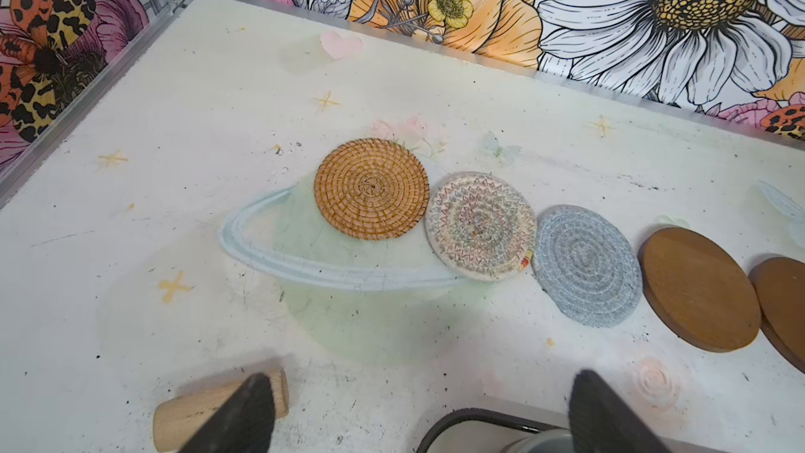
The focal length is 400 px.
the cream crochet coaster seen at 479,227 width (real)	10.4 centimetres
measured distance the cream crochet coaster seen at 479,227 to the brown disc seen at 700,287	20.9 centimetres
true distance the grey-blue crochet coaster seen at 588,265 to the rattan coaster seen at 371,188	21.1 centimetres
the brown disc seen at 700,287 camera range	36.8 centimetres
